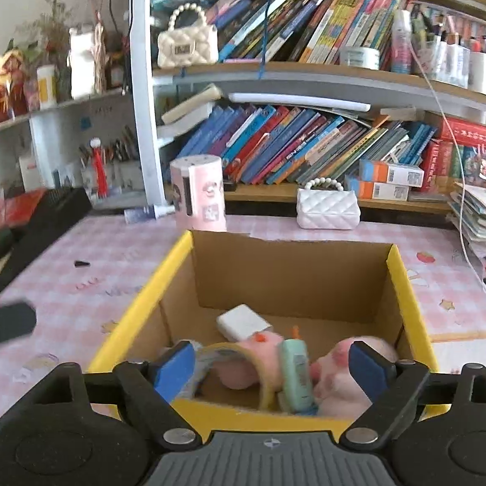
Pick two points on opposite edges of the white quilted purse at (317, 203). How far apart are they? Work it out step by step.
Actual size: about 12.2 cm
Edges: (296, 203), (357, 203)
Size in pixels = 357 - 296 = 61 px
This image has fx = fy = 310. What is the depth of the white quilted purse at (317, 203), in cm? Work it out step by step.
Depth = focal length * actual size / size in pixels = 310 * 12.2 / 61 = 62.0 cm
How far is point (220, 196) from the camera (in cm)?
47.6
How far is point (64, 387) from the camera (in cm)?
6.8
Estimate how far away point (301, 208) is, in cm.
58.6
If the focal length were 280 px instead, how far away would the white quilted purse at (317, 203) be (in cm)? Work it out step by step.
Depth = focal length * actual size / size in pixels = 280 * 12.2 / 61 = 56.0 cm
